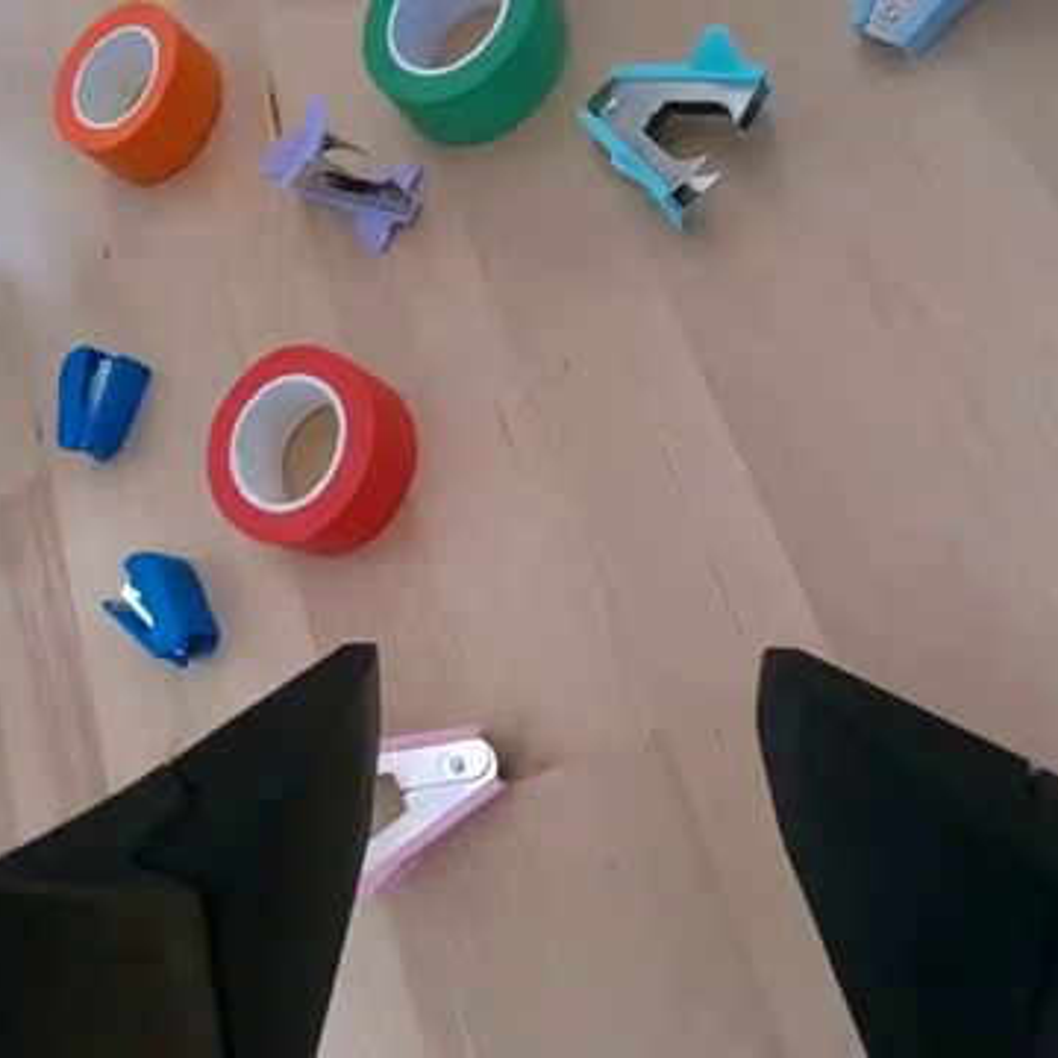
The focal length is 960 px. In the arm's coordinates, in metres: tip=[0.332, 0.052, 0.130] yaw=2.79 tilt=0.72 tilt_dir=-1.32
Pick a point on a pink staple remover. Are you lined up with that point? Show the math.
Pink staple remover: pixel (430, 792)
Spot straight below the gripper: (800, 712)
Offset right in the picture ≈ -0.096 m
Offset up in the picture ≈ -0.021 m
Picture right, in the arm's axes = (cos(yaw), sin(yaw)) = (cos(2.79), sin(2.79)) = (-0.939, 0.344)
Picture up, in the arm's axes = (-sin(yaw), cos(yaw)) = (-0.344, -0.939)
Move = offset right · picture right + offset up · picture up = -0.096 · (-0.939, 0.344) + (-0.021) · (-0.344, -0.939) = (0.097, -0.013) m
New position = tip + move = (0.332, 0.052) + (0.097, -0.013) = (0.429, 0.039) m
Length of the move = √(0.097² + (-0.013)²) = 0.098 m
Lined up (within 0.02 m)? 0.098 ≥ 0.02, so no
